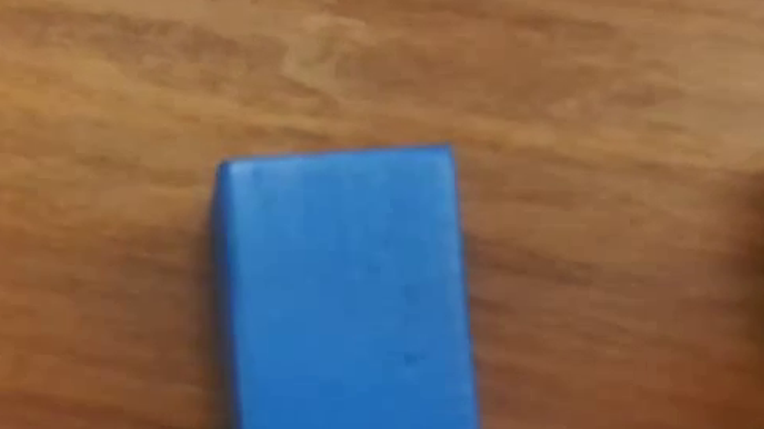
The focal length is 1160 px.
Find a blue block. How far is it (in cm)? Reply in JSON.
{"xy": [338, 223], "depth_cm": 14.3}
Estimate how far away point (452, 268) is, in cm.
14.2
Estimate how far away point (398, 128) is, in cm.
17.6
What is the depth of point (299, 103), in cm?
17.5
